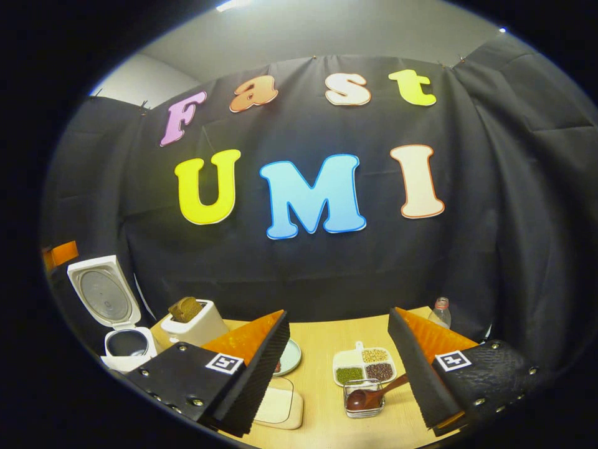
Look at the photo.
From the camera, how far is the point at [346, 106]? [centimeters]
Somewhere near 65.8 centimeters.
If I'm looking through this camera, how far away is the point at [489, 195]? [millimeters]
529 millimeters, roughly.
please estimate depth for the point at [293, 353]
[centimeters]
The depth is 46.4 centimeters.
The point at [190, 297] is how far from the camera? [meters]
Depth: 0.528 meters.
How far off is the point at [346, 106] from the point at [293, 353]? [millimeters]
Close to 990 millimeters.
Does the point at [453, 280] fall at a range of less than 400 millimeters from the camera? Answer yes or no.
no
